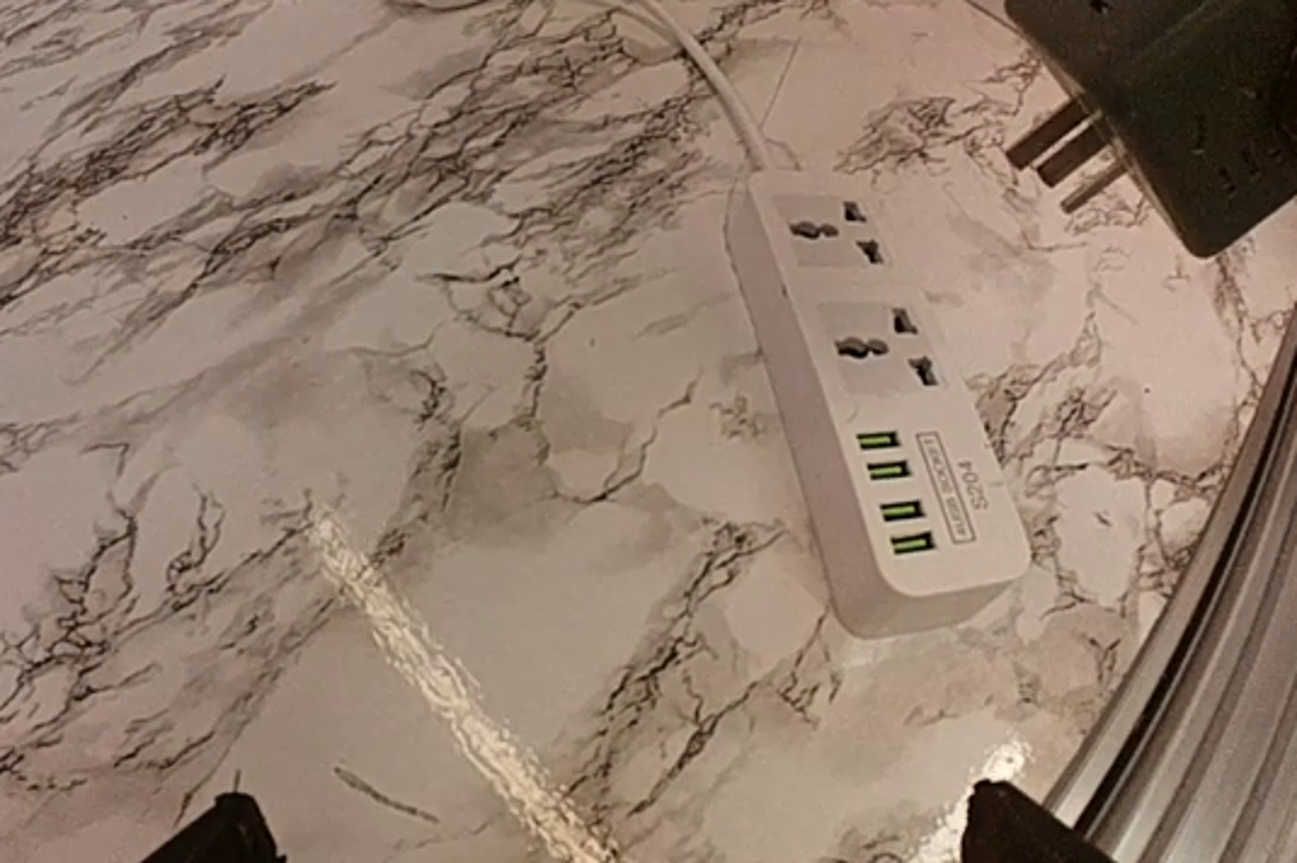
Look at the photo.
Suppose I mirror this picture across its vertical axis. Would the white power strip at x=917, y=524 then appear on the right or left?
left

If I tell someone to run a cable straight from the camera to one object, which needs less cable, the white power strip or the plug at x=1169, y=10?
the plug

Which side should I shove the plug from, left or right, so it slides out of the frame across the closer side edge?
left

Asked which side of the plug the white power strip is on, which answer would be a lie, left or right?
right

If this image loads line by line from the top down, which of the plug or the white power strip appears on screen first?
the plug

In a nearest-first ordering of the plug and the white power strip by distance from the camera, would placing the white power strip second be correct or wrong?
correct

